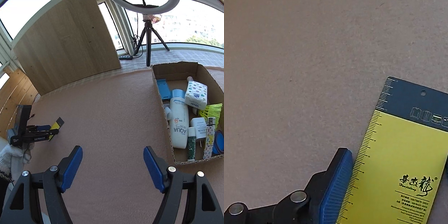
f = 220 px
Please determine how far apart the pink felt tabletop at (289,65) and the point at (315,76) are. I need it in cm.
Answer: 2.5 centimeters.
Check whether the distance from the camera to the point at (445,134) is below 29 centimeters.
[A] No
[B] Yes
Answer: B
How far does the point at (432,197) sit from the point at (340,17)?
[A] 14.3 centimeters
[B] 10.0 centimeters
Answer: A
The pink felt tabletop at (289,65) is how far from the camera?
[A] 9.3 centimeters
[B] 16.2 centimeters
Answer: B
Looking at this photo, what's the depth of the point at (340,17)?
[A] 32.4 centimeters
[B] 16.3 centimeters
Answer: B
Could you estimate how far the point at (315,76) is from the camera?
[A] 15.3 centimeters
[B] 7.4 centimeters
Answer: A
